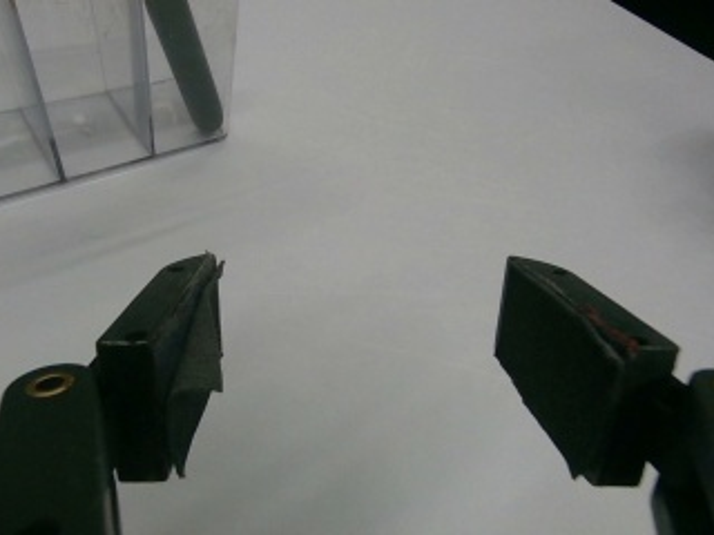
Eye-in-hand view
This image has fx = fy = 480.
Prompt: What is the distance between the point at <433, 417> and the point at <380, 43>, measured point to point, in m? Just the number.
Response: 0.276

Prompt: What is the distance between the point at <224, 429> and the box @ <41, 101>, measured point to point, in m? Just the number.
Response: 0.138

Prompt: What is the distance between the point at <304, 27> and the point at <391, 188>, measured point to point, in m? Just the number.
Response: 0.162

